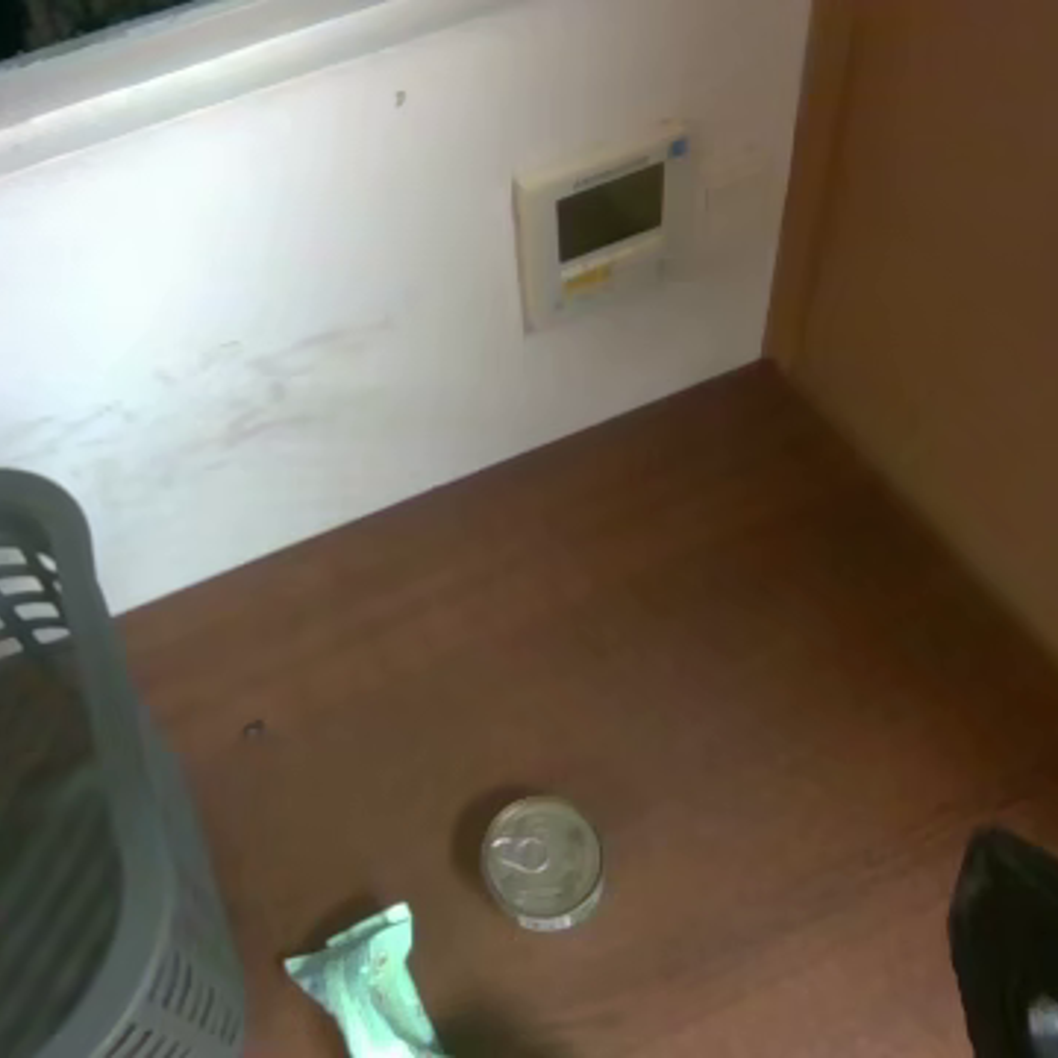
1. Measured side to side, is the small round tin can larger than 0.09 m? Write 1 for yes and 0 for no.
0
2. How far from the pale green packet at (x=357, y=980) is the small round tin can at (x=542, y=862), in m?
0.127 m
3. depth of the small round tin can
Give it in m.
0.581 m
